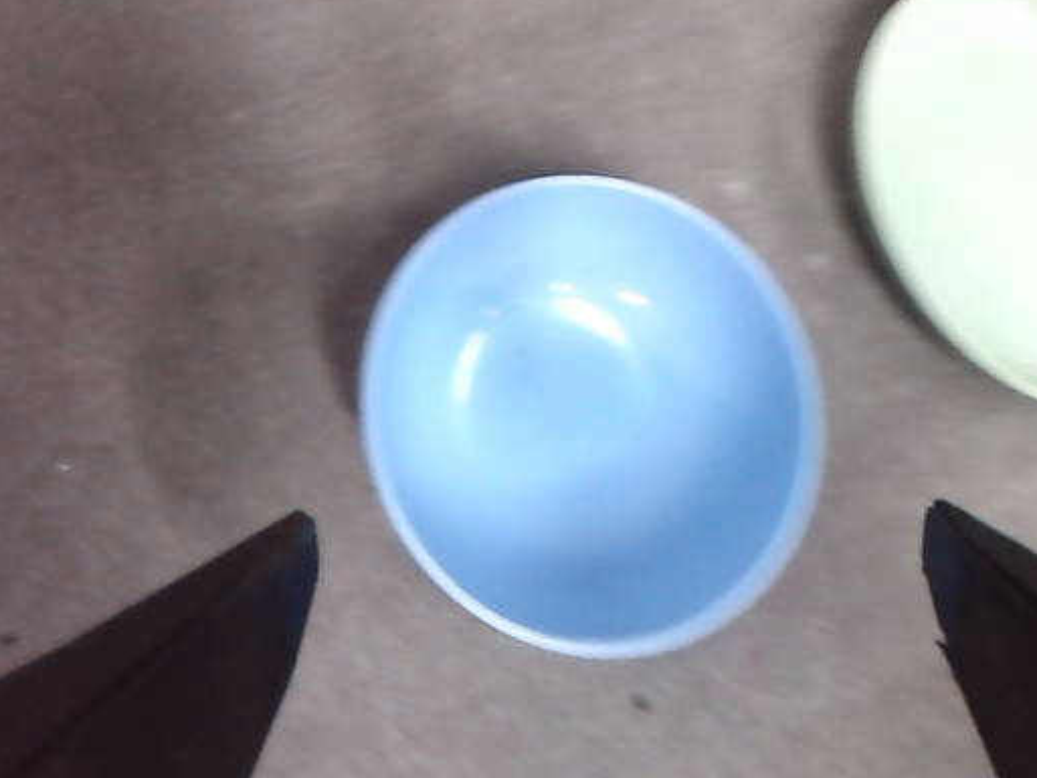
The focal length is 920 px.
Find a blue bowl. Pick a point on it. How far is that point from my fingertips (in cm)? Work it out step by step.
Where the fingertips would meet: pixel (630, 532), depth ≈ 12.3 cm
Blue bowl: pixel (593, 401), depth ≈ 31.0 cm
Forward = object depth - fingertip depth = 31.0 - 12.3 = 18.7 cm
Right of the fingertips ≈ -1.1 cm
Down from the fingertips ≈ 0.0 cm
Total distance = √(forward² + right² + down²) = √(18.7² + (-1.1)² + 0.0²) = 18.7 cm
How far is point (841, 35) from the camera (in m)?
0.40
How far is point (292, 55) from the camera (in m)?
0.31
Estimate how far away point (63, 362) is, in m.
0.27
